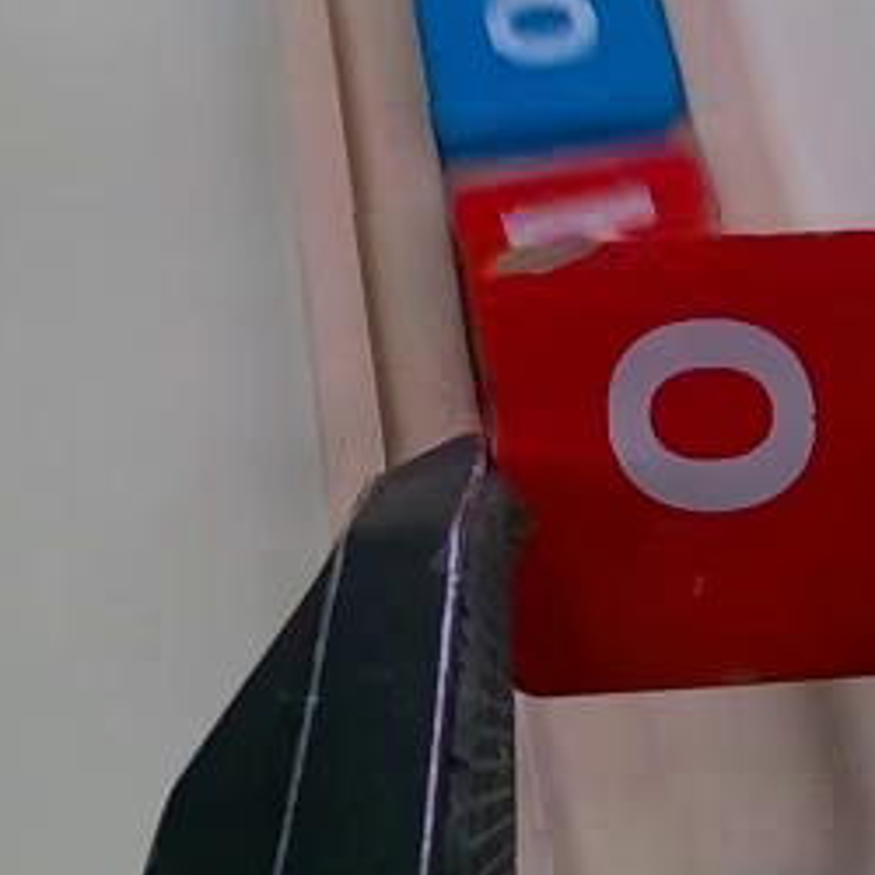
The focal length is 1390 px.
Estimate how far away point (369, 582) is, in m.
0.075
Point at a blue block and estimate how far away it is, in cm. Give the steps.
Pixel: (551, 57)
Endpoints: (426, 56), (665, 21)
Size in the image = sqrt((665 - 426)**2 + (56 - 21)**2) = 242 px
True size ~ 3.1 cm
Depth = focal length * true size / size in the image = 1390 * 3.1 / 242 = 17.8 cm
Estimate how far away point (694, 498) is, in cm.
9.8
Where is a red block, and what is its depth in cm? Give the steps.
Pixel: (715, 432)
Endpoints: (696, 240), (726, 683)
Size in the image = sqrt((726 - 696)**2 + (683 - 240)**2) = 444 px
True size ~ 3.2 cm
Depth = focal length * true size / size in the image = 1390 * 3.2 / 444 = 10.0 cm
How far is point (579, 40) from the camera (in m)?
0.178
